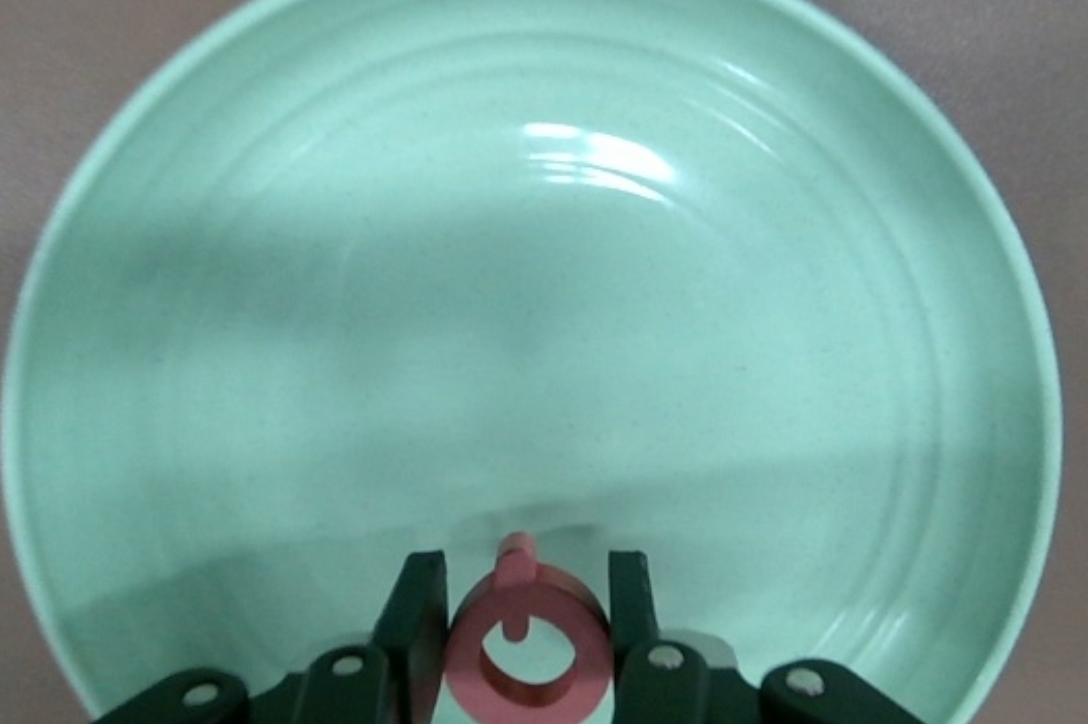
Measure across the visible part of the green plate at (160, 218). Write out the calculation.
Actual size ≈ 19.1 cm
Opposite edges: (16, 311), (1052, 344)
Size in the image = sqrt((1052 - 16)^2 + (344 - 311)^2) = 1037 px
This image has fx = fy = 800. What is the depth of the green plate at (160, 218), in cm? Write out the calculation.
Distance = focal length * actual size / size in the image = 800 * 19.1 / 1037 = 14.7 cm
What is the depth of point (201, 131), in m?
0.15
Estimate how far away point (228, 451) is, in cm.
17.0
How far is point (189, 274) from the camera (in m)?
0.16
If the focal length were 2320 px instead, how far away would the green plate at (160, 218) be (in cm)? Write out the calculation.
Distance = focal length * actual size / size in the image = 2320 * 19.1 / 1037 = 42.7 cm
